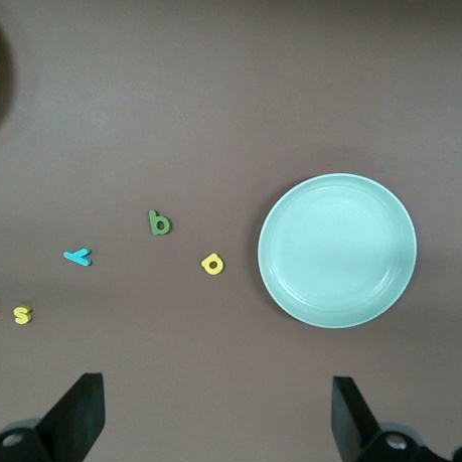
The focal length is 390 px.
- The green plate @ 337,249: left or right of the hand?
- right
- Determine if the end effector, advanced 200 millimeters along its pointing direction, would still be short of the green plate @ 337,249. Write 1 for yes and 0 for no.
- 1
- Do the fingers need to come up or go down in the wrist cam's view to aim at the green plate @ 337,249?
- up
